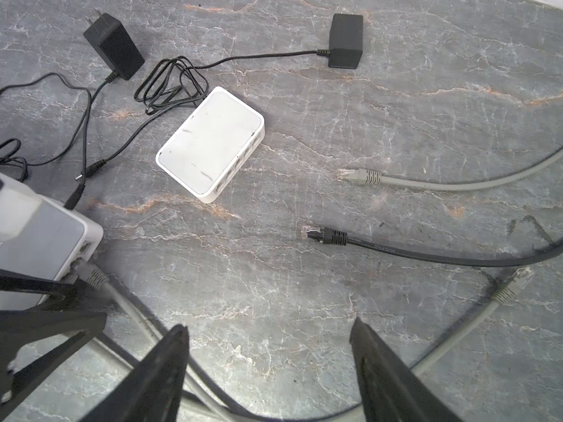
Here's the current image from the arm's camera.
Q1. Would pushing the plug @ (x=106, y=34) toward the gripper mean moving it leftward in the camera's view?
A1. No

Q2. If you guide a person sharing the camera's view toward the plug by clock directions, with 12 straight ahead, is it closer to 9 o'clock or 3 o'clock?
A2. 9 o'clock

